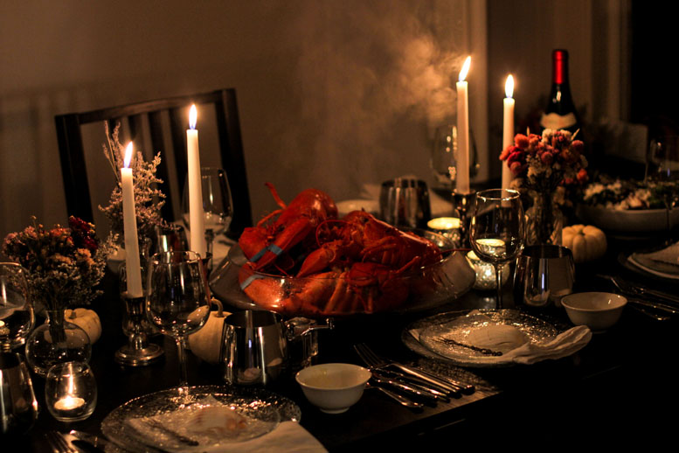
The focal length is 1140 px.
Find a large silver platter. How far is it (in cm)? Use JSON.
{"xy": [294, 288], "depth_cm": 186.8}
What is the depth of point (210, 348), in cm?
175.9
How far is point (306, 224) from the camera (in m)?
2.057
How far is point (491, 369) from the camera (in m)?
1.728
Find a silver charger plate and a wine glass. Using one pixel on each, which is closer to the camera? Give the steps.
Silver charger plate: pixel (460, 332), depth ≈ 182.2 cm
Wine glass: pixel (177, 298), depth ≈ 165.2 cm
Comparison: 165.2 < 182.2
Answer: wine glass
